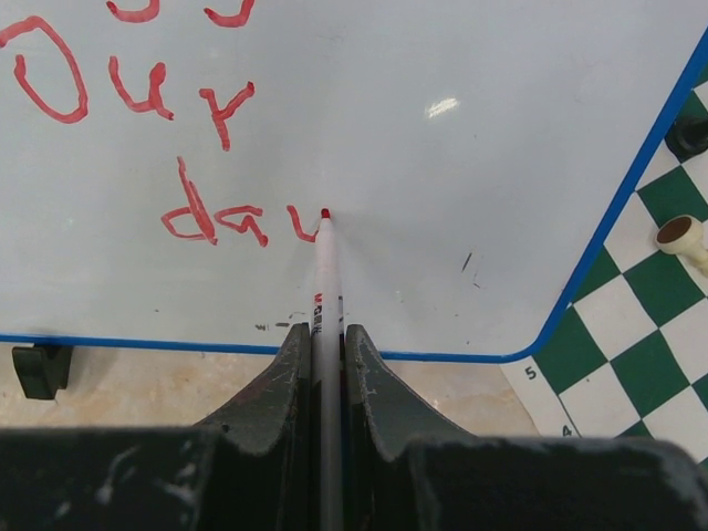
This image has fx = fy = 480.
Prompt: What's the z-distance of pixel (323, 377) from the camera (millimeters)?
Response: 99

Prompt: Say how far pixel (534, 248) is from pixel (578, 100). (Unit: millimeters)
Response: 62

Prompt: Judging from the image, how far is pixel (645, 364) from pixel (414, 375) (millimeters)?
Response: 134

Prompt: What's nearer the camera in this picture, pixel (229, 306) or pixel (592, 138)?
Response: pixel (592, 138)

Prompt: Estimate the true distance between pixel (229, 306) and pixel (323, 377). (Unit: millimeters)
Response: 123

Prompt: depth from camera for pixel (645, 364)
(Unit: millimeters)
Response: 273

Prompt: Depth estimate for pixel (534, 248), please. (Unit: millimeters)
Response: 194

